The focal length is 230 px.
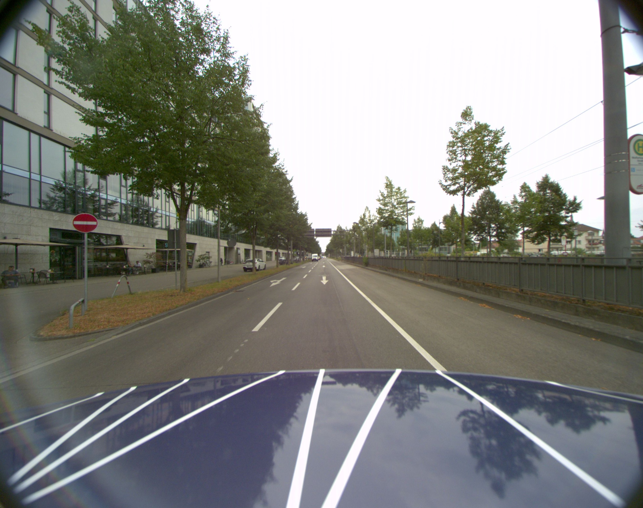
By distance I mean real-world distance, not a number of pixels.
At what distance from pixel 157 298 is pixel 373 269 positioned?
1694cm

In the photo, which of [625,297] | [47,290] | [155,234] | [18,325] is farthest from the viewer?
[155,234]

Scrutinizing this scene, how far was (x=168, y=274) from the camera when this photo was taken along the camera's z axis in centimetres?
2210

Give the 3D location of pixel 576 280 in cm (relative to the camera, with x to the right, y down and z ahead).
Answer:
(525, 49, 467)

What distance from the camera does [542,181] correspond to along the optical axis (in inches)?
1126

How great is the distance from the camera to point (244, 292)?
11.5 m

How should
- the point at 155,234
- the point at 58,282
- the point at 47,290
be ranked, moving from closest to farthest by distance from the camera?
the point at 47,290, the point at 58,282, the point at 155,234

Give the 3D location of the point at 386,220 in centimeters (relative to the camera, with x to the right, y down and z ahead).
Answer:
(515, -291, 1833)

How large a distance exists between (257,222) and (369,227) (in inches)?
706

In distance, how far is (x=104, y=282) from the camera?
16.4 meters

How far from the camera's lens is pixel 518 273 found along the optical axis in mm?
6051

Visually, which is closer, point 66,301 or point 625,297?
point 625,297

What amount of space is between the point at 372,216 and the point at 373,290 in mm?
20136

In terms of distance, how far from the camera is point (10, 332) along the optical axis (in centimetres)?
585

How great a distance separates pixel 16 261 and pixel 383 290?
21997mm

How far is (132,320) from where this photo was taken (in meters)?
6.15

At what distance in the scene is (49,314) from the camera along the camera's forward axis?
7.72 metres

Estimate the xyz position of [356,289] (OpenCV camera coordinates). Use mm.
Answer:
(1609, 1603, 10914)

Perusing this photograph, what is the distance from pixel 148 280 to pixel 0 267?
23.0 ft

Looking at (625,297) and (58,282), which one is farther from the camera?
(58,282)

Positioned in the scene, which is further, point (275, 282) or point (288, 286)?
point (275, 282)

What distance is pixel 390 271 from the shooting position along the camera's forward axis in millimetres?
17507

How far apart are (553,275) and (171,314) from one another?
32.8ft
